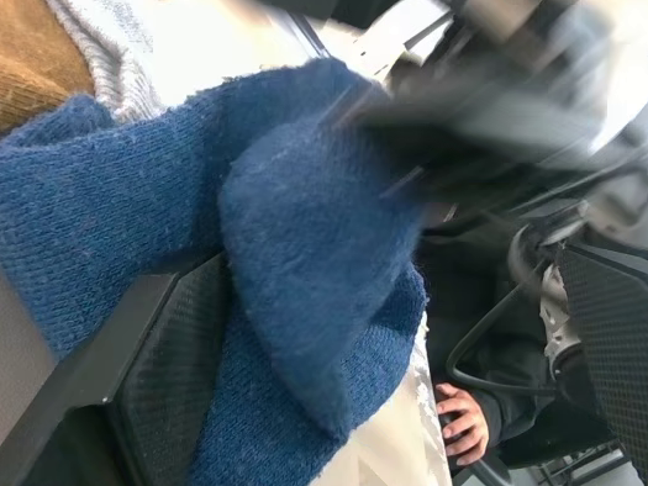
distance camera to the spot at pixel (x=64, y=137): 9.6 cm
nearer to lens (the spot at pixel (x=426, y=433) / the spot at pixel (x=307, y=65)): the spot at pixel (x=307, y=65)
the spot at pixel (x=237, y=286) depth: 8.7 cm
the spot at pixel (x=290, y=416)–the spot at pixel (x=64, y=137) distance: 6.8 cm
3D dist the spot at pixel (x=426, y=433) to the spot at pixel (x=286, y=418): 15.0 cm
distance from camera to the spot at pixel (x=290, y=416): 8.9 cm
